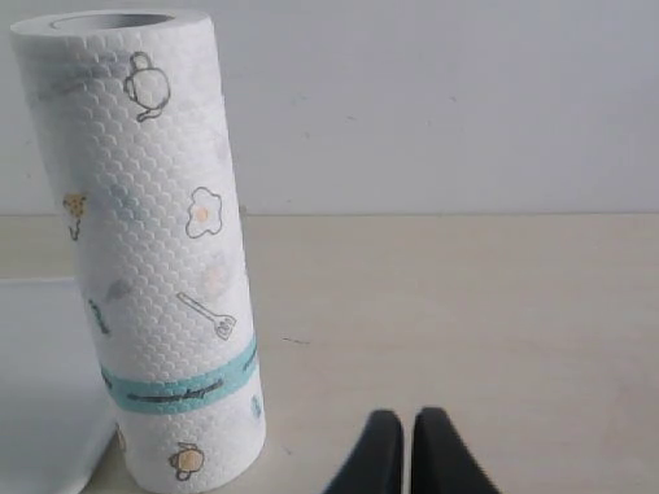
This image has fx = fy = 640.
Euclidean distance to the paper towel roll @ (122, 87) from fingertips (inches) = 8
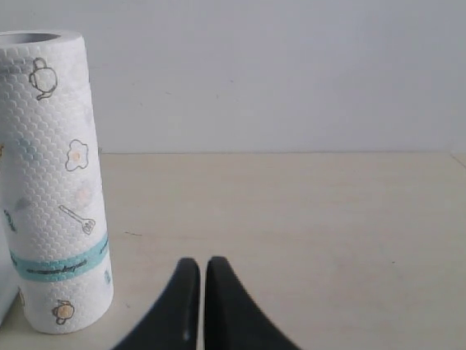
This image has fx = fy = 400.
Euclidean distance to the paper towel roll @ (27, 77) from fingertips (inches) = 8
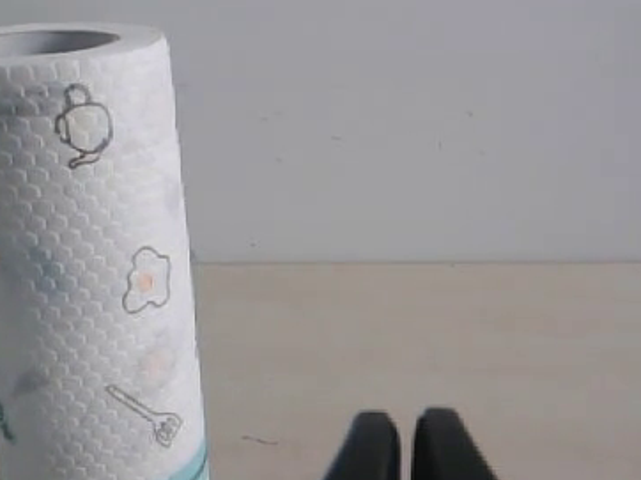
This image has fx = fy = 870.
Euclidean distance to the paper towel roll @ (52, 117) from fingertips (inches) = 8
